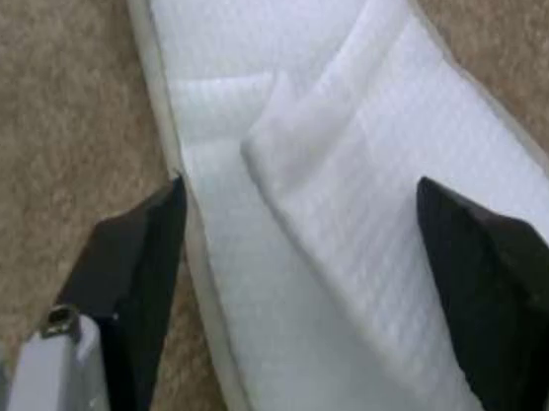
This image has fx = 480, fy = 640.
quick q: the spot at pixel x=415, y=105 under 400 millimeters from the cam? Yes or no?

yes

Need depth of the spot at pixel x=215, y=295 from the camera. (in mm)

about 137 millimeters

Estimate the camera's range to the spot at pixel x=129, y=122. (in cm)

about 15 centimeters

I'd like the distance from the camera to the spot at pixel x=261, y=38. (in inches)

about 6 inches

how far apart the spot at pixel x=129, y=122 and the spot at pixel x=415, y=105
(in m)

about 0.09 meters

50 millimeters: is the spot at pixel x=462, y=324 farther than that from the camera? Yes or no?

yes

